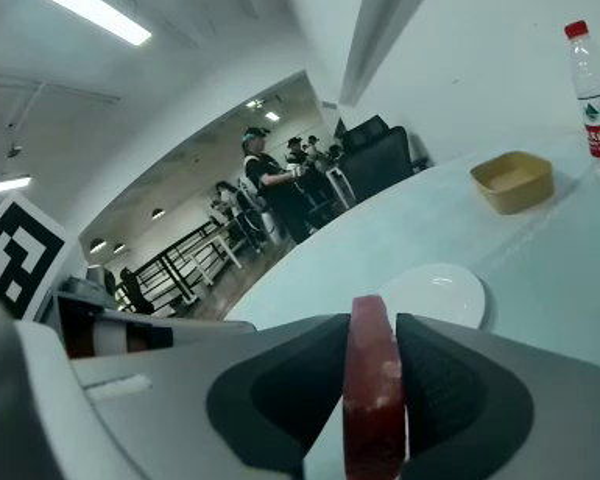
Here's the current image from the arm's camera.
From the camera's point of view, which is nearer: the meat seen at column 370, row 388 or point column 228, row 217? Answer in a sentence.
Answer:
The meat seen at column 370, row 388 is nearer.
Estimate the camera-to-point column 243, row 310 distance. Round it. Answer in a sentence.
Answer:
Point column 243, row 310 sits about 0.6 m away.
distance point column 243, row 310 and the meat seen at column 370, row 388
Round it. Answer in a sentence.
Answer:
It comes to 0.5 m.
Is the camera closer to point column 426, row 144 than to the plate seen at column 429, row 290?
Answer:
No.
